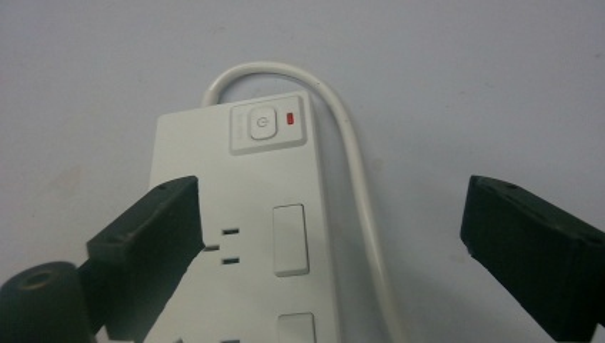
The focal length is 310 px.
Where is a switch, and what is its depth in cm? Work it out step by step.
Location: (290, 259)
Edges: (286, 207), (292, 275)
Apparent span = √((292 - 286)² + (275 - 207)²) = 68 px
Real span ≈ 2.9 cm
Depth = focal length × real span / apparent span = 310 × 2.9 / 68 = 13.2 cm
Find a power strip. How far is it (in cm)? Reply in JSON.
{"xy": [254, 296], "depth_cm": 12.5}
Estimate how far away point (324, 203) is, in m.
0.136
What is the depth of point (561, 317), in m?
0.064
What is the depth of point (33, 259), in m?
0.176
